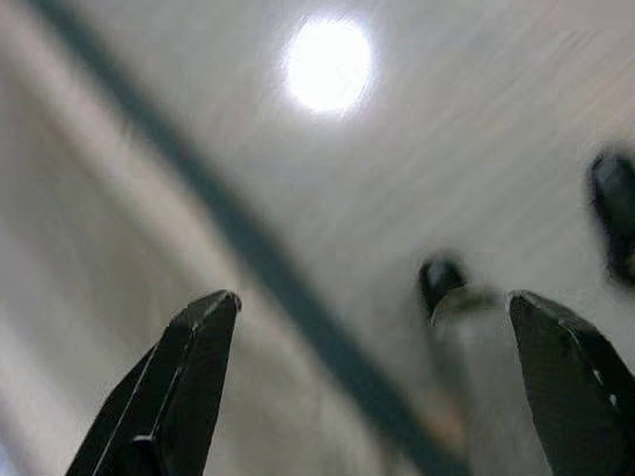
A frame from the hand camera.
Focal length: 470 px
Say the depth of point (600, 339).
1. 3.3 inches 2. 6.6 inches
1
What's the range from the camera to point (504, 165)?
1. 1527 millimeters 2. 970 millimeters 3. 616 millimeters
3
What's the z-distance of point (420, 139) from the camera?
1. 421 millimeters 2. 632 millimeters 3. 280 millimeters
2
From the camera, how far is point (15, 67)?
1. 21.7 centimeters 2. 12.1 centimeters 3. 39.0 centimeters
3
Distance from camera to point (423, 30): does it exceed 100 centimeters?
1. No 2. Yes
1
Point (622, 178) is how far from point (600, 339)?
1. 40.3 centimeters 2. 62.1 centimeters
2
